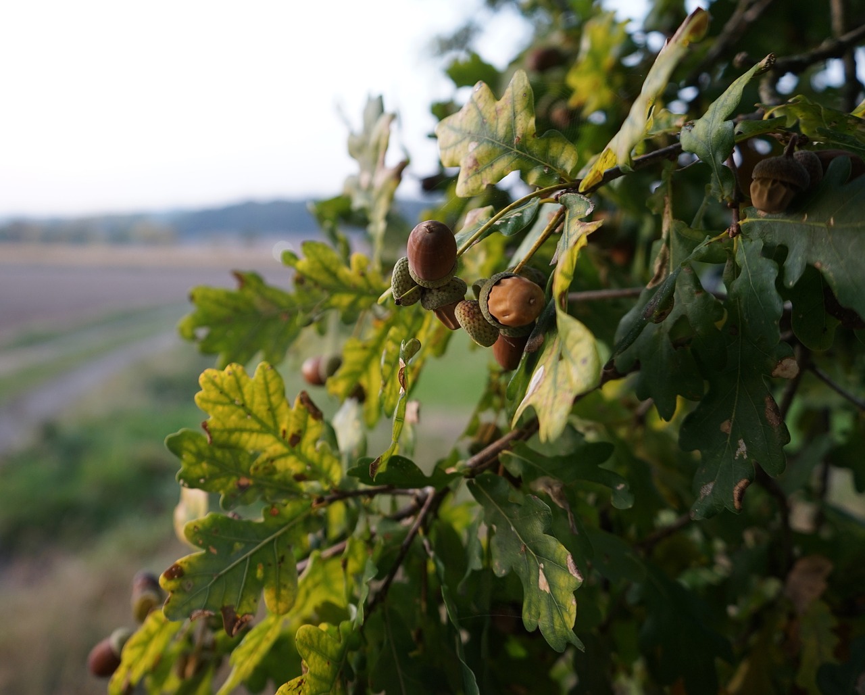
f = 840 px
Query: distance from camera to the pale green leaf underside at (x=503, y=141), in meters? Answer in JSON.
Result: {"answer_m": 0.287}
Query: The lobed leaf at (x=741, y=392) from the cluster of acorns at (x=448, y=294), distance, in meters? Answer in JSON.
Result: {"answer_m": 0.100}
Query: Estimate, in the real 3D scene, the distance from the acorn at (x=432, y=253) to the pale green leaf underside at (x=503, y=141). Report lengths in meters. Answer in JSON.
Result: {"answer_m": 0.056}
